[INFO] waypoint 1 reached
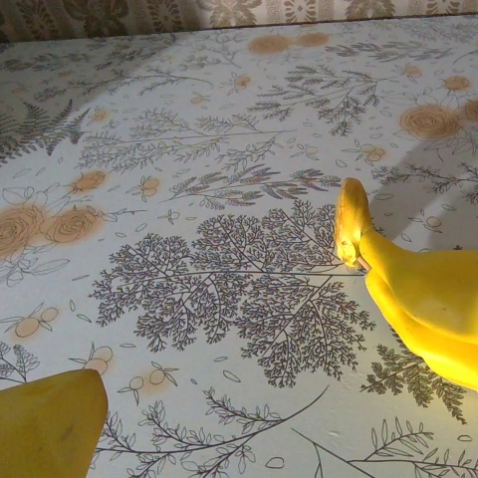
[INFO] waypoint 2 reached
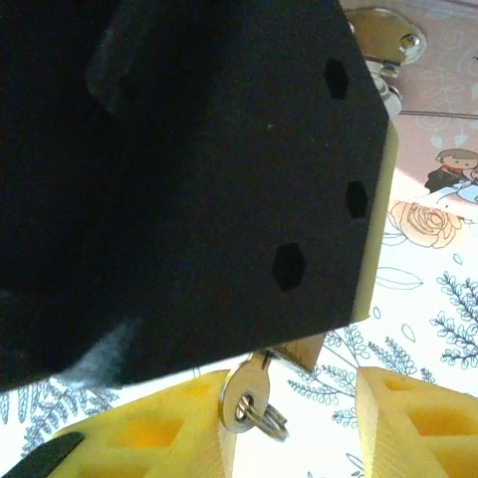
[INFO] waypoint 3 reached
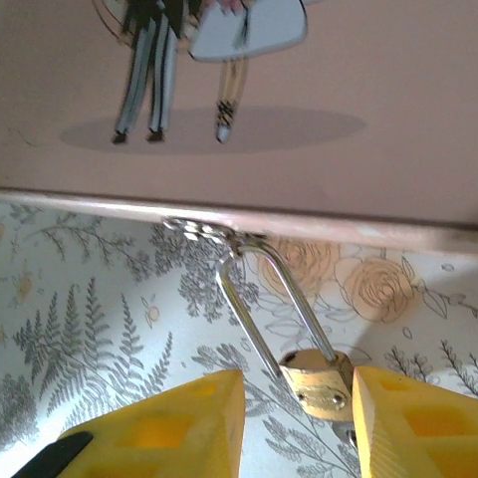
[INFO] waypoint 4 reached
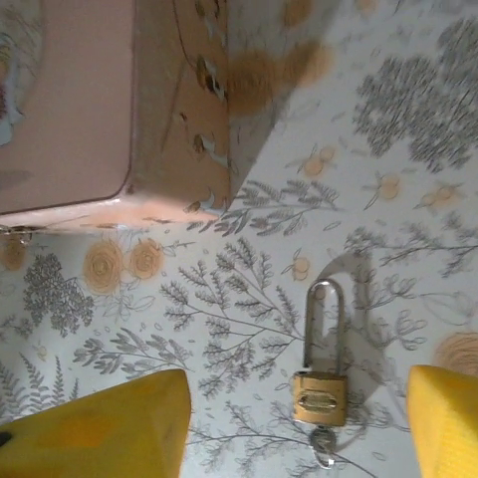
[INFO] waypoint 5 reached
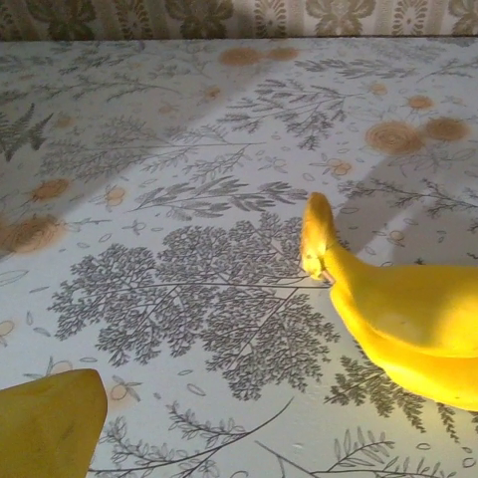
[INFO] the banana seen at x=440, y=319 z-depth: 13.1cm
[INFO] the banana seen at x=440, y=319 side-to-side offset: Right 4.9cm
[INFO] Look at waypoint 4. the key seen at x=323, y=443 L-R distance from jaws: Right 1.6cm
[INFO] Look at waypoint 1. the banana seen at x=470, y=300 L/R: Right
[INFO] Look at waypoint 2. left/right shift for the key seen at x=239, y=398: Left 1.2cm
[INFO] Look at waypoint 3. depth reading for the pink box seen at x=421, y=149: 7.4cm
